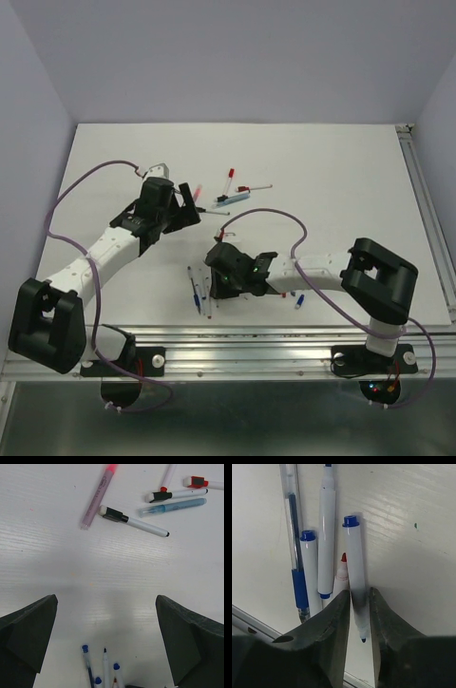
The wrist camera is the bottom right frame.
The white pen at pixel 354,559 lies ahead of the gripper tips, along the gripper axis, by 0.9 centimetres.
